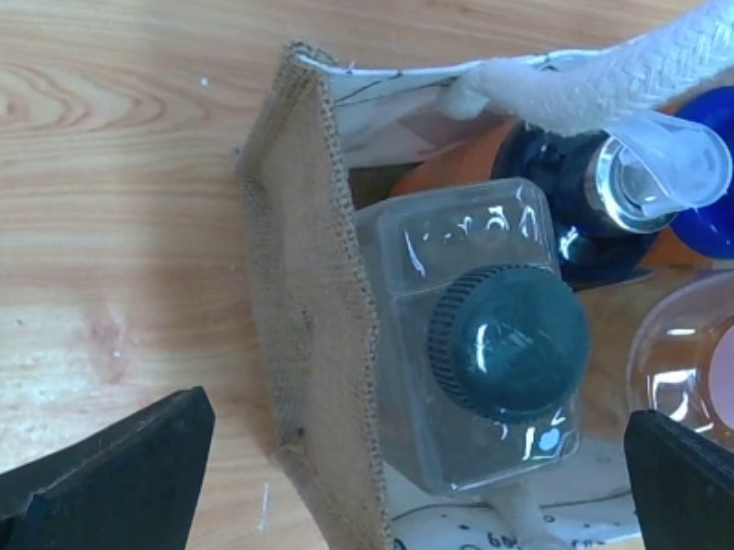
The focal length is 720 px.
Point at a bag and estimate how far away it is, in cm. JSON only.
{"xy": [569, 91], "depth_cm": 12.2}
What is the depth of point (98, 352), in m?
0.29
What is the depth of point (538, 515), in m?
0.19
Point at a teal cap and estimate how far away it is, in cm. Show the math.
Position in the image: (508, 326)
Opposite edges: (427, 343), (587, 343)
Apparent span = 587 − 427 = 160 px
Actual span ≈ 3.6 cm
Distance from the camera = focal length × actual span / apparent span = 720 × 3.6 / 160 = 16.2 cm
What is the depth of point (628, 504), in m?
0.21
